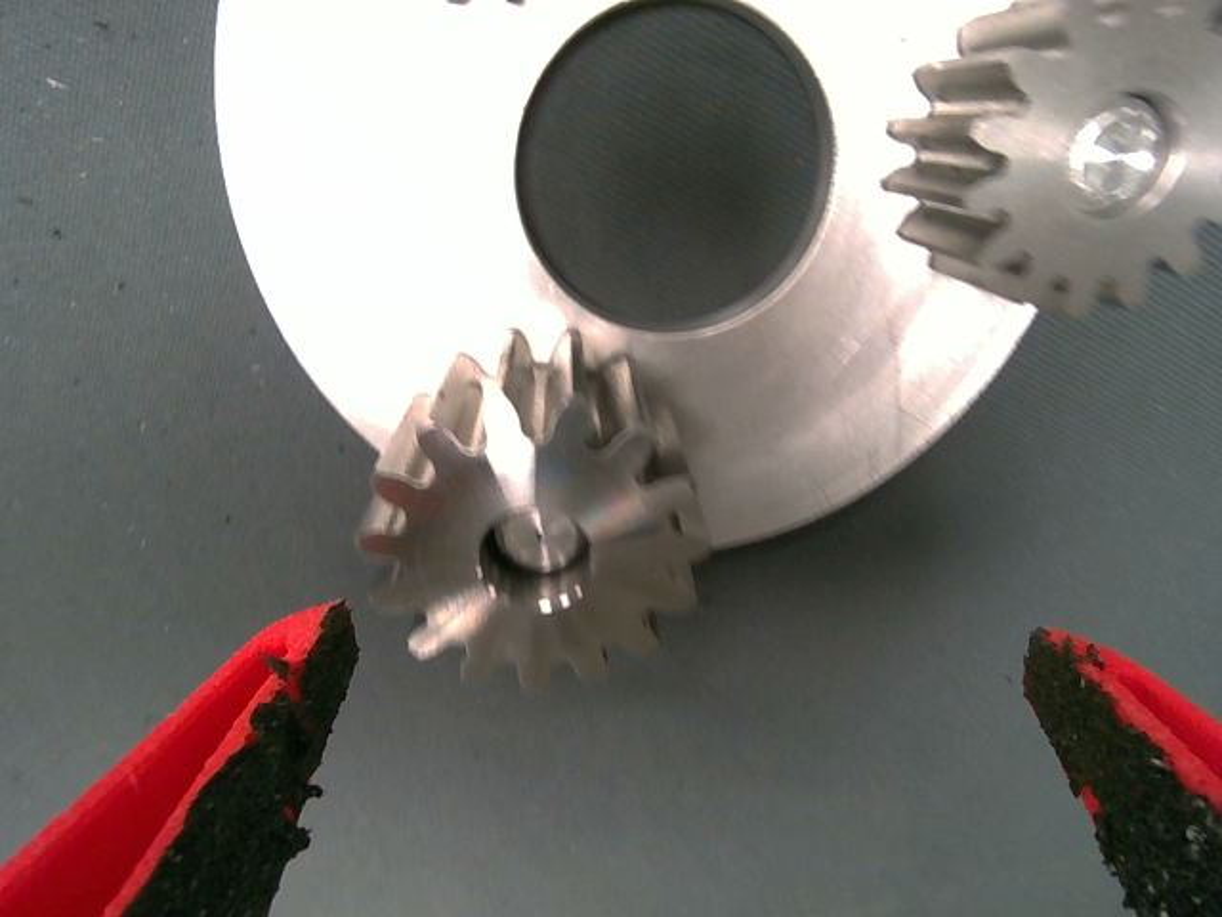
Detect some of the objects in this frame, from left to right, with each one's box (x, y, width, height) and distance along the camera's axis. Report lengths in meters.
round metal plate: [216, 0, 817, 546]; 0.110 m
metal gear: [359, 332, 349, 356]; 0.105 m
metal gear: [884, 0, 338, 313]; 0.090 m

